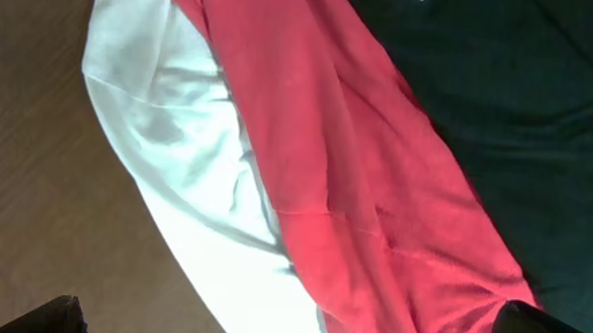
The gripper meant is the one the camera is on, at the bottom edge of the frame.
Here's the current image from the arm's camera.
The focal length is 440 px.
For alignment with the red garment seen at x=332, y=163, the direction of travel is right.
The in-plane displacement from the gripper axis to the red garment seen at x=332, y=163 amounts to 2.1 cm right and 2.1 cm down.
